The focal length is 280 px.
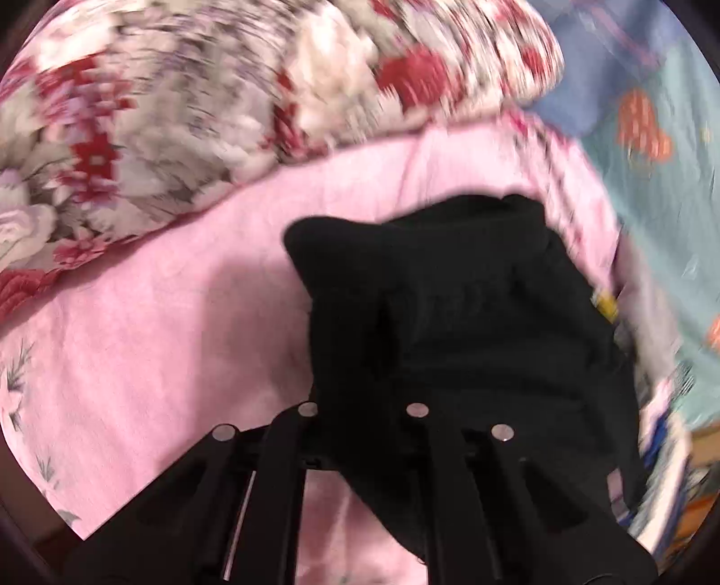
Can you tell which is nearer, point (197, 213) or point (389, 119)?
point (197, 213)

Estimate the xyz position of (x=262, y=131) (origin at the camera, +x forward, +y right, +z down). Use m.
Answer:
(0.111, -0.047, -0.074)

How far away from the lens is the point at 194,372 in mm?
105

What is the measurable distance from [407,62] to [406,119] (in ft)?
0.164

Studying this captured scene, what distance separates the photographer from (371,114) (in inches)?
5.99

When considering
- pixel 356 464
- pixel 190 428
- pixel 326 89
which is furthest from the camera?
pixel 326 89

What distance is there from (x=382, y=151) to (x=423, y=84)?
0.067 m

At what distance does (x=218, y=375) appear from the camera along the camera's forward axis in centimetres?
11.0

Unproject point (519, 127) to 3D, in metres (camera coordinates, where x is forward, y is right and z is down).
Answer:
(0.336, 0.258, -0.256)

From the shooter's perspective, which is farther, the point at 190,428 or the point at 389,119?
the point at 389,119

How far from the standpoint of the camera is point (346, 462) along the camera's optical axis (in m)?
0.065

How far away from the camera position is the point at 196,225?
0.427ft

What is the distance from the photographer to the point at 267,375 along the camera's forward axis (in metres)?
0.119

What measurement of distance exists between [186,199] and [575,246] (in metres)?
0.422

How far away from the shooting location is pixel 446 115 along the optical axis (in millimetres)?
208

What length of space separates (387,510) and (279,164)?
0.548 feet

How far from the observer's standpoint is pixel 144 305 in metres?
0.105

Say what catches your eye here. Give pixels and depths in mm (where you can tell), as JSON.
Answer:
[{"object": "floral quilt", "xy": [179, 104], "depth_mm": 71}, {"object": "pink sheet", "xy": [157, 338], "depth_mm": 103}, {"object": "black pants", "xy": [450, 293]}]
